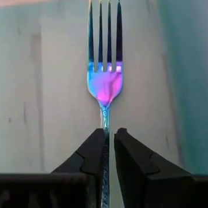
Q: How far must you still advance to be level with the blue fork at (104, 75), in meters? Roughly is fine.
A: That'd be 0.03 m.
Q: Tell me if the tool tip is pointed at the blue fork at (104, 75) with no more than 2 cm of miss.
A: no
